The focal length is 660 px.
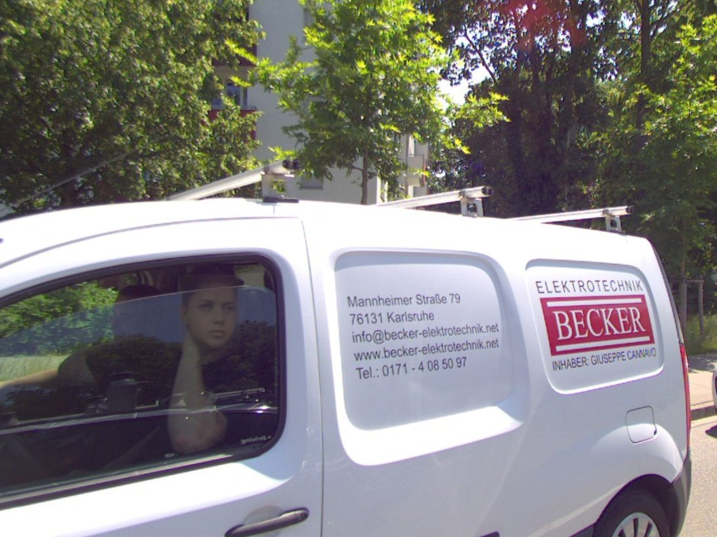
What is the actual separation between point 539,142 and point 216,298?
50.1 feet

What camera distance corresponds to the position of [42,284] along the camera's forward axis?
169 cm

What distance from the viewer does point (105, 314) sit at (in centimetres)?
169

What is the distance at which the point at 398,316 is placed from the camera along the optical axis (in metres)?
2.18

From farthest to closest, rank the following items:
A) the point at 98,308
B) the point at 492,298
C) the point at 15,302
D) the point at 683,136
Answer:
the point at 683,136 → the point at 492,298 → the point at 98,308 → the point at 15,302

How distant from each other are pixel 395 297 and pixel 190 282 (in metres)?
0.65

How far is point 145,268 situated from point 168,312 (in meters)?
0.12

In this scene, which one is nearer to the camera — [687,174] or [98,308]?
[98,308]

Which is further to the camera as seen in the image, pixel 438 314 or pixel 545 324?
pixel 545 324

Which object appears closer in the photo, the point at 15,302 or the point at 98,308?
the point at 15,302

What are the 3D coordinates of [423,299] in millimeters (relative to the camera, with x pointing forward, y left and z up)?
(2263, -226, -103)

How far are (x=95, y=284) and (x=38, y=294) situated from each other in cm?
13

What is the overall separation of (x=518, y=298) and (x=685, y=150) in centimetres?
1113

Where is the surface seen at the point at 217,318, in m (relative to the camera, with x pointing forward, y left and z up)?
(2.05, 0.42, -0.14)

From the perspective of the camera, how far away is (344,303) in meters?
2.06

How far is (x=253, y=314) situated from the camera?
2.08m

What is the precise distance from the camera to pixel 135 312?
5.79 ft

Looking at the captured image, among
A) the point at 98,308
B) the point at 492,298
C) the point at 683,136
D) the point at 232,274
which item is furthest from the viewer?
the point at 683,136

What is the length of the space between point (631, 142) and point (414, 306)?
880 inches

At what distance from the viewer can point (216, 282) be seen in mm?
2153

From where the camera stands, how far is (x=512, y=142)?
15936 millimetres

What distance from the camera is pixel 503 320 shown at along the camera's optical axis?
2428 millimetres

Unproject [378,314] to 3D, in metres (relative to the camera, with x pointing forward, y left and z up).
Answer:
(2.10, -0.07, -0.14)
